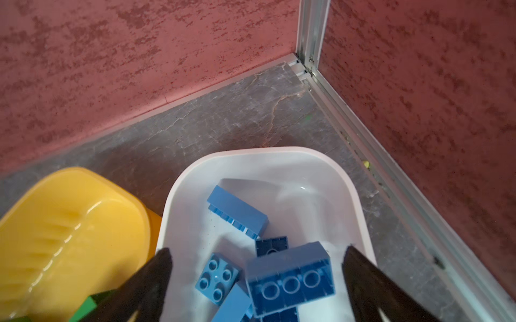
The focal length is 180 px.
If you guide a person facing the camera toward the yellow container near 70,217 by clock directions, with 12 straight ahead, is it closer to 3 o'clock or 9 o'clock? 3 o'clock
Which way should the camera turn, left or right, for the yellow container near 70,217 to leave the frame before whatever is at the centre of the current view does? right
